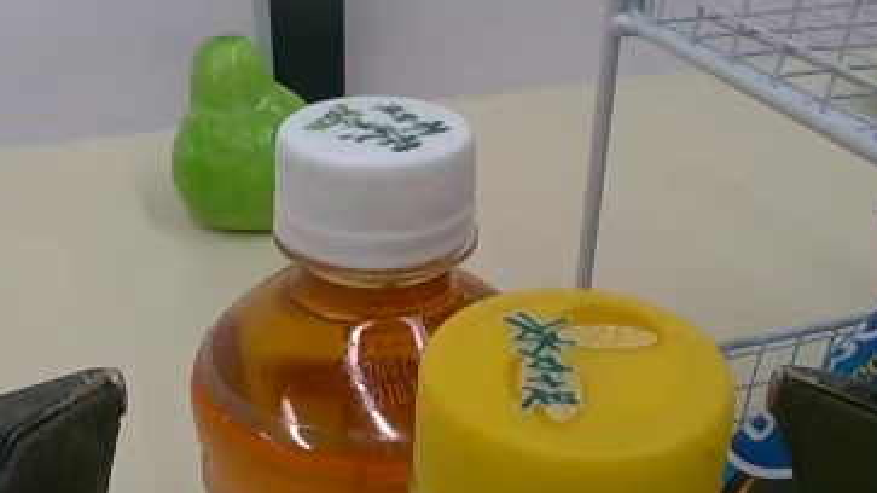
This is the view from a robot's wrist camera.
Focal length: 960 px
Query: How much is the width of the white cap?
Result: Roughly 0.028 meters.
